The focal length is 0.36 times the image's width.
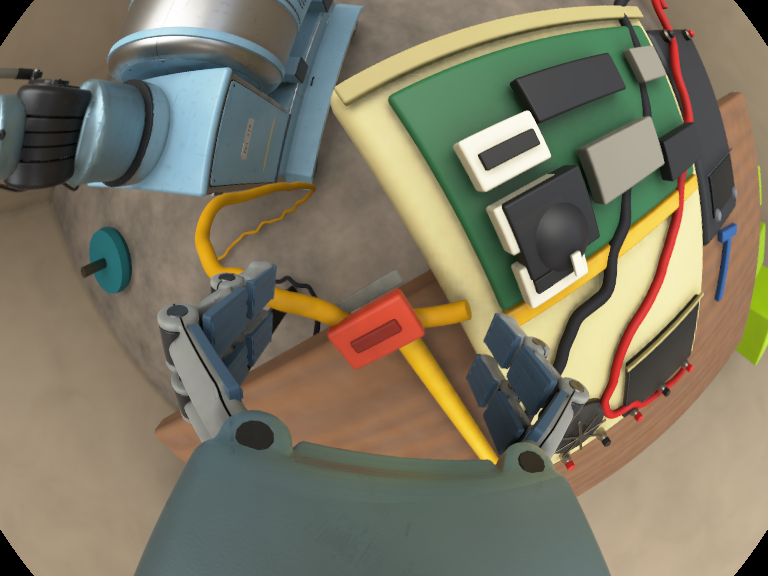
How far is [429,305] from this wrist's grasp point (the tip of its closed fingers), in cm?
10.2

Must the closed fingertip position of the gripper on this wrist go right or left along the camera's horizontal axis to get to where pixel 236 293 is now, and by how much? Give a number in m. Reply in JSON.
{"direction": "left", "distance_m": 0.055}

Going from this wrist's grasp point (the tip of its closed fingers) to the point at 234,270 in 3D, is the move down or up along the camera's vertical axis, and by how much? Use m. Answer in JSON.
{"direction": "up", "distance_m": 0.034}

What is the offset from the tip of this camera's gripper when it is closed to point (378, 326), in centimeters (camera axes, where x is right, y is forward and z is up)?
(-0.2, 1.9, -0.1)

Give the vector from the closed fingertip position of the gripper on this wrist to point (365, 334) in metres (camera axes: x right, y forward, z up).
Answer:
(-0.010, 0.020, -0.007)

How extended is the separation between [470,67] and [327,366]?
0.905ft

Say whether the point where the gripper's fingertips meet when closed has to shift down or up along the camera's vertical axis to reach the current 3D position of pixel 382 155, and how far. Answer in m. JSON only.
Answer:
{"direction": "up", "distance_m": 0.101}

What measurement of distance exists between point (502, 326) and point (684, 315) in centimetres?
30.4

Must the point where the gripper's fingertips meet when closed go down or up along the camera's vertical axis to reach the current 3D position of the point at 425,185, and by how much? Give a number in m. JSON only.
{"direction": "up", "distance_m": 0.084}

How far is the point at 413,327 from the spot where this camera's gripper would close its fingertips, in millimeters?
28

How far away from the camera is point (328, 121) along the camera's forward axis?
0.838 meters

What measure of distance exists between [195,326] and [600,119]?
257mm

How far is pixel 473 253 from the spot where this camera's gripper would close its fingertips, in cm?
7.9

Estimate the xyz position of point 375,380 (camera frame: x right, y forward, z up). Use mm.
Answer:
(-9, 269, -95)

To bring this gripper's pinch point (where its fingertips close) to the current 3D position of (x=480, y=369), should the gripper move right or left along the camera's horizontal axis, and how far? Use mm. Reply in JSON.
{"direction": "right", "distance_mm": 57}

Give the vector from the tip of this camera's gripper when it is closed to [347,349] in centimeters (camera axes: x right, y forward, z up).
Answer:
(-2.2, 2.5, -1.7)

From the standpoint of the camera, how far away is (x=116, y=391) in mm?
999

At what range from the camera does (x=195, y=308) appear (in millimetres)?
76

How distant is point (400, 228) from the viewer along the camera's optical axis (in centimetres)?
98.6

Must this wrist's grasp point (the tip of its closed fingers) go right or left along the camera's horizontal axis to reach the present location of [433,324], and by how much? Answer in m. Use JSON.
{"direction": "right", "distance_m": 0.035}
